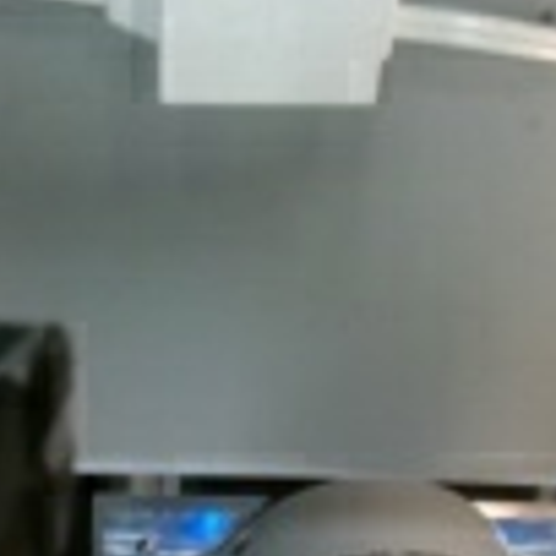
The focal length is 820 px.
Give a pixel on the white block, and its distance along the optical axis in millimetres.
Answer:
(275,19), 156 millimeters
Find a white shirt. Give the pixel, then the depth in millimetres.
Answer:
No white shirt in view, so I can't say.
